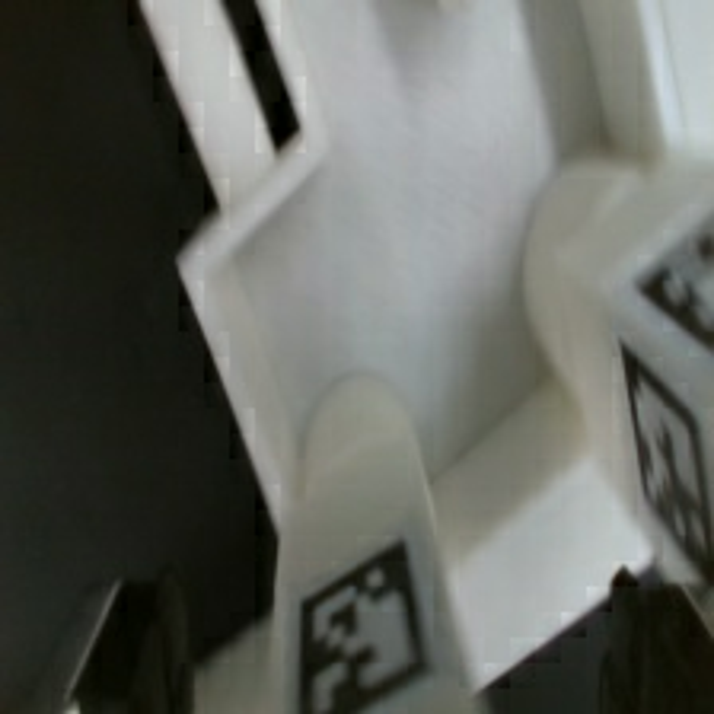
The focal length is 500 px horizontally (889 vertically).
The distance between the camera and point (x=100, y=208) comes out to 13.3 centimeters.
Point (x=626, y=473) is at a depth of 10.1 centimeters.
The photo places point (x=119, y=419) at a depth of 14.5 centimeters.
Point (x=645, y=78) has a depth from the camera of 11.1 centimeters.
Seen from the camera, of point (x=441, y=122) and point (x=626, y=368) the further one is point (x=441, y=122).
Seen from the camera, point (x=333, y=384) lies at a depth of 14.3 centimeters.
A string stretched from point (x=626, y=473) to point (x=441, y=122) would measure 6.5 centimeters.
